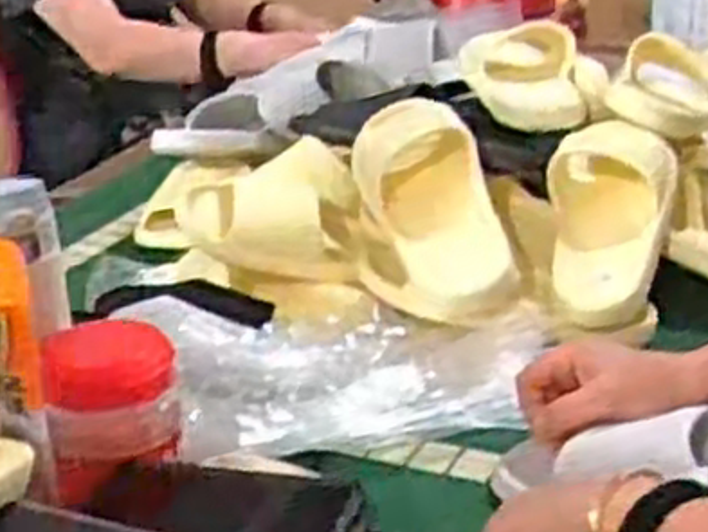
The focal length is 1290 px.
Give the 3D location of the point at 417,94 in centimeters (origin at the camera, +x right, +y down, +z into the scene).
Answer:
(6.5, -17.5, 131.8)

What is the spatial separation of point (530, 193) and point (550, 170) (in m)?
0.04

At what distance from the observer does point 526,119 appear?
4.284ft

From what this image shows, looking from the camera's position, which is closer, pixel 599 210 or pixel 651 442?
pixel 651 442

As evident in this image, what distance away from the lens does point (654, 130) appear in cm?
126.5

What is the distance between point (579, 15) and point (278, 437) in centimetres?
163.0

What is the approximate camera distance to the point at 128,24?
210.8 cm

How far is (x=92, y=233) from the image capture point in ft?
4.65

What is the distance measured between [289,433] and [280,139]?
539 mm

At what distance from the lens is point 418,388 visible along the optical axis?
3.224 feet

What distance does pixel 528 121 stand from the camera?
1.30 meters

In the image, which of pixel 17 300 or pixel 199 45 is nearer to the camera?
pixel 17 300

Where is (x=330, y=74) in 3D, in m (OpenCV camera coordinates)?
(-0.026, -0.213, 1.438)

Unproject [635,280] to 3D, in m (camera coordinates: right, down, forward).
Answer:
(0.237, 0.012, 1.089)

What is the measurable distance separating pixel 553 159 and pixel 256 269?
0.974 ft

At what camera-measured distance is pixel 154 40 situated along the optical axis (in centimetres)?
210.8

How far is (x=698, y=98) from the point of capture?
1347 mm

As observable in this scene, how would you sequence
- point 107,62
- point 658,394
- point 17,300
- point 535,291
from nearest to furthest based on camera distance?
point 17,300
point 658,394
point 535,291
point 107,62

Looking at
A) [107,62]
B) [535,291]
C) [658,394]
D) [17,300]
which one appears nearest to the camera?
[17,300]

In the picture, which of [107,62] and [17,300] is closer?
[17,300]

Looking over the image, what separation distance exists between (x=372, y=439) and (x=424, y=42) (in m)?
1.05

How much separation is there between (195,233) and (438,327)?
0.822ft

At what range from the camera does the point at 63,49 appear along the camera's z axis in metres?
2.11
